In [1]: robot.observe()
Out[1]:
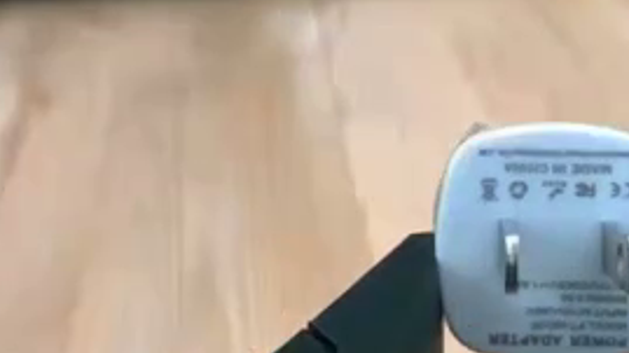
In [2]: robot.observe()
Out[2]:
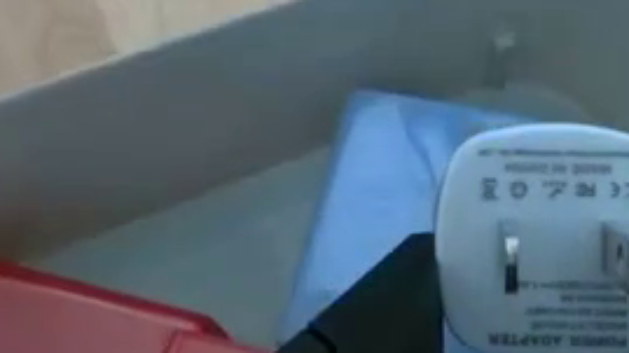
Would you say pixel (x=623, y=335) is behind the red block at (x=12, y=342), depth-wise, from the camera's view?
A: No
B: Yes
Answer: A
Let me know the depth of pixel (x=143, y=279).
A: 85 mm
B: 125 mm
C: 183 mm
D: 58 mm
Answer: C
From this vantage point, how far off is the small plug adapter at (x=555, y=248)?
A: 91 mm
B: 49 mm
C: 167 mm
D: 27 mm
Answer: A
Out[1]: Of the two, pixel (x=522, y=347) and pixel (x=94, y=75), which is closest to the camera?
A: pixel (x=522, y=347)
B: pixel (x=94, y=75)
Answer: A
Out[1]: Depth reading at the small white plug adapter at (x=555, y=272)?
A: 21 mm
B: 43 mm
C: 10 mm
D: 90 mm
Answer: D
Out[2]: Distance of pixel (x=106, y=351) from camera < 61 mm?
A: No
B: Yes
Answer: A
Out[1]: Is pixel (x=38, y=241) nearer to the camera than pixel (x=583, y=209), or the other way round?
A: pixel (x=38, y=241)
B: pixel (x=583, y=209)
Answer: B
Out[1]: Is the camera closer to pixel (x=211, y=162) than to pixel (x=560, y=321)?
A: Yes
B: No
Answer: B
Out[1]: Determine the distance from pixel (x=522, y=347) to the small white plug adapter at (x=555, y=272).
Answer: 10 mm
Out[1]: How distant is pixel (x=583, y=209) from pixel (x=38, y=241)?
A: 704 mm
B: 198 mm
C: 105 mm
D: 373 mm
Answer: D
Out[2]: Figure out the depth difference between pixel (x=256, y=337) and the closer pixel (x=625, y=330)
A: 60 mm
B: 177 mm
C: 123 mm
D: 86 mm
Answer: D
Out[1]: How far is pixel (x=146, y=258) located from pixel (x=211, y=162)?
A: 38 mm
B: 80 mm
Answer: B
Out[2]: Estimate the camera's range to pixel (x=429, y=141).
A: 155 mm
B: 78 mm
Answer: A
